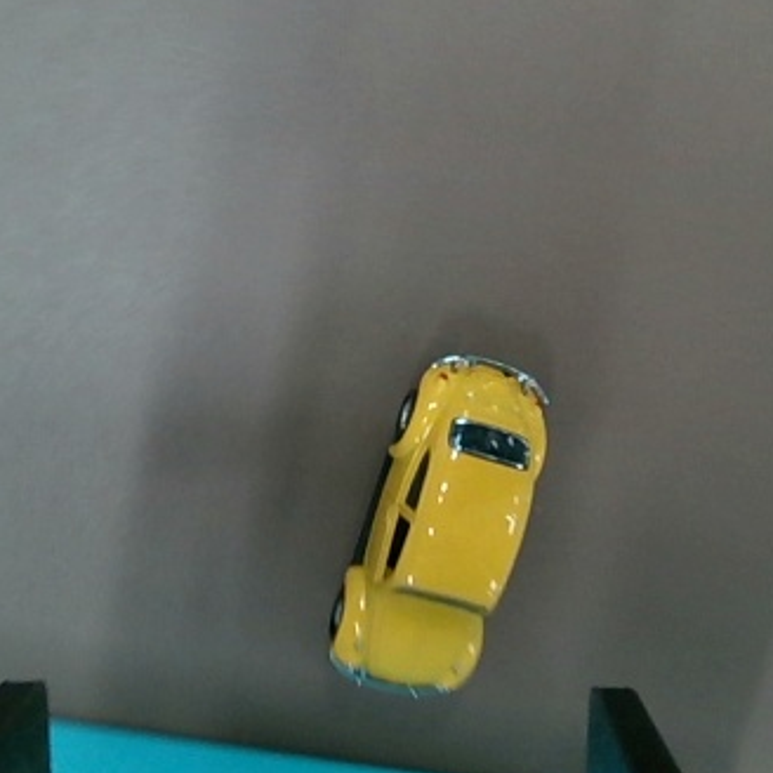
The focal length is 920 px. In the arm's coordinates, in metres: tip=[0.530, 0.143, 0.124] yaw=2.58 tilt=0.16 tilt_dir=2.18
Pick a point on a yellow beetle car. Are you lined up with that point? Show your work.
Yellow beetle car: at (448, 514)
Going straight down, the gripper lands at: (287, 493)
Offset right in the image ≈ 0.045 m
Offset up in the image ≈ 0.002 m
Image right, in the arm's axes = (cos(yaw), sin(yaw)) = (cos(2.58), sin(2.58)) = (-0.846, 0.533)
Image up, in the arm's axes = (-sin(yaw), cos(yaw)) = (-0.533, -0.846)
Move = offset right × image right + offset up × image up = 0.045 × (-0.846, 0.533) + 0.002 × (-0.533, -0.846) = (-0.039, 0.022) m
New position = tip + move = (0.530, 0.143) + (-0.039, 0.022) = (0.491, 0.165) m
Length of the move = √((-0.039)² + 0.022²) = 0.045 m
Lined up (within 0.02 m)? 0.045 ≥ 0.02, so no
